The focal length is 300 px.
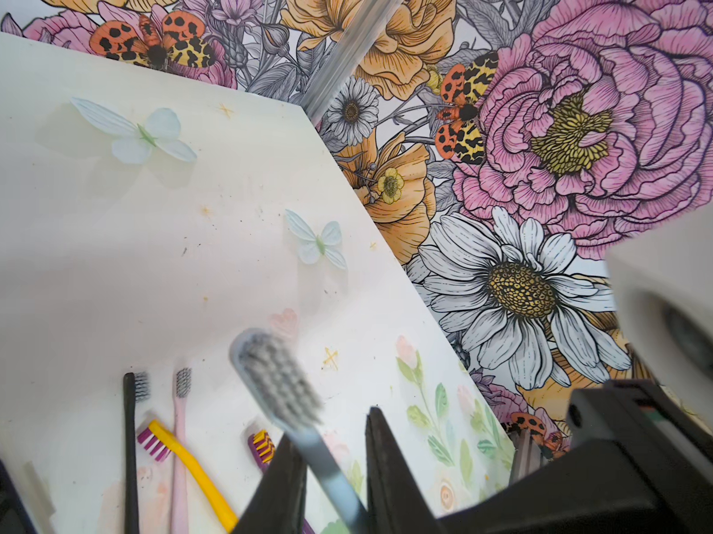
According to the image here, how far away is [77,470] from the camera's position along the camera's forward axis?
0.177m

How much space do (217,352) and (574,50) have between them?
0.563 m

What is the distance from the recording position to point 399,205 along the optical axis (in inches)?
23.97

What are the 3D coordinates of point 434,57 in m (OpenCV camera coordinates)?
(0.131, -0.335, 0.510)

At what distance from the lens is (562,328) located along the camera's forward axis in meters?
0.501

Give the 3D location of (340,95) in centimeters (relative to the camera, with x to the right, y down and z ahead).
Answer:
(-3.5, -34.1, 62.3)

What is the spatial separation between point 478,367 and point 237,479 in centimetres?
48.7

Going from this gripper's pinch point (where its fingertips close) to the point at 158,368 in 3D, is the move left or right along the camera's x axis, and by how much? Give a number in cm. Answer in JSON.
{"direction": "left", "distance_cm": 15.2}

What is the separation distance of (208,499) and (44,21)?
1.544 ft

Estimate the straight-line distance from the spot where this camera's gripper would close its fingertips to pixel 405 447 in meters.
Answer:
0.309

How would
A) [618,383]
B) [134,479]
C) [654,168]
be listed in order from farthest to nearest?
1. [654,168]
2. [134,479]
3. [618,383]

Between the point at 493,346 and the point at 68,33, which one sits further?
the point at 493,346

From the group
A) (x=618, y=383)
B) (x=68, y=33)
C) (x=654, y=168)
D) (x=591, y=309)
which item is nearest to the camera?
(x=618, y=383)

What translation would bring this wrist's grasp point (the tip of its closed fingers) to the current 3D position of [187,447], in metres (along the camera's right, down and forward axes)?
(-0.121, 0.078, 0.124)

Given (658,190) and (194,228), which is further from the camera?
(658,190)

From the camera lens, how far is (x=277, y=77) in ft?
1.793

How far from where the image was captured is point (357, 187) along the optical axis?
654 mm

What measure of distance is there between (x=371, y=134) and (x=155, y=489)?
589 mm

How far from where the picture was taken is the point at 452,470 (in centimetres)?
39.4

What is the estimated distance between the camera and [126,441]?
197mm

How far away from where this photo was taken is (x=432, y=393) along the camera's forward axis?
0.440 metres

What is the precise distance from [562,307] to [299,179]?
1.509ft

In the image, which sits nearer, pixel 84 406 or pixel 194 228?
pixel 84 406

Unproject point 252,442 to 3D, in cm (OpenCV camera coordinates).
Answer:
(-8.6, 13.5, 24.5)

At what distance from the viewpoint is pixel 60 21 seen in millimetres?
303

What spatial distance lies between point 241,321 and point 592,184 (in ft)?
1.625

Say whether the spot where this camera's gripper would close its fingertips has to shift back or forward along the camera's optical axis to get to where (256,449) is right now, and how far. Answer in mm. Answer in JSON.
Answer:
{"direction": "forward", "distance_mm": 148}
